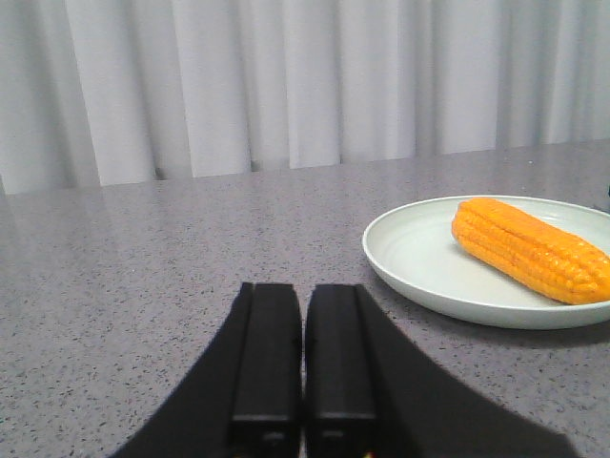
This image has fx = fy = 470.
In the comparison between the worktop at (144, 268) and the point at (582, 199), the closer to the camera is the worktop at (144, 268).
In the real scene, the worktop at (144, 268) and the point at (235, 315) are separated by 33.4 cm, point to point.
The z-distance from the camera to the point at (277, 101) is 68.1 cm.
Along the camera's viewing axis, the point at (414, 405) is 6.8 cm out.
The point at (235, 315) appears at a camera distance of 9.9 cm.
